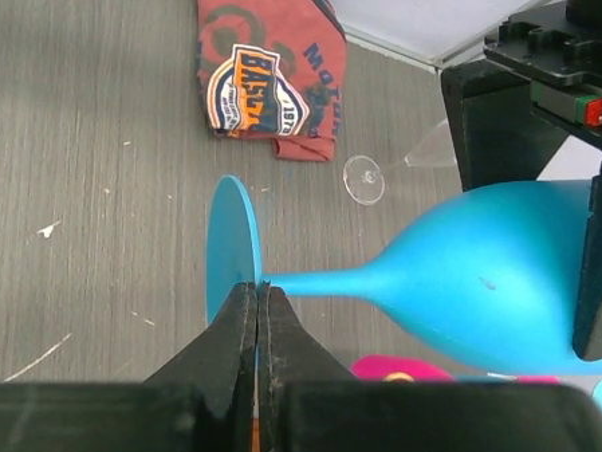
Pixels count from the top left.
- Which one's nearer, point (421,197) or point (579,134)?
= point (579,134)
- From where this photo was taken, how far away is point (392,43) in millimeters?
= 815
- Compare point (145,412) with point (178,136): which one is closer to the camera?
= point (145,412)
